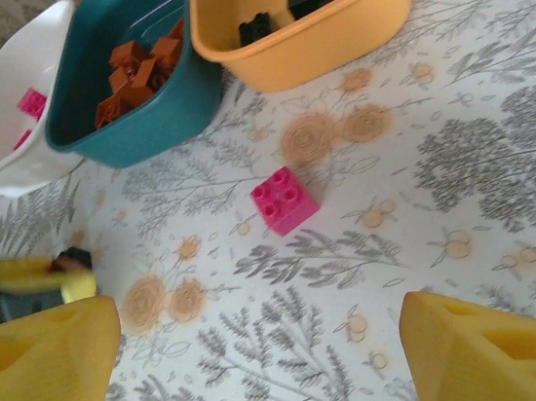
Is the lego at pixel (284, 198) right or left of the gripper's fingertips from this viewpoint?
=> Right
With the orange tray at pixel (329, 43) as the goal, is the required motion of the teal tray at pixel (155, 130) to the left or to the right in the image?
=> Right
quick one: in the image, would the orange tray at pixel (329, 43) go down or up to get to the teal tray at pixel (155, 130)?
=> Down
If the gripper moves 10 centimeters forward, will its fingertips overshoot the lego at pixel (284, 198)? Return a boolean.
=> False
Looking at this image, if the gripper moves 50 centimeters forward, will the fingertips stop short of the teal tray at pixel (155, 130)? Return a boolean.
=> False
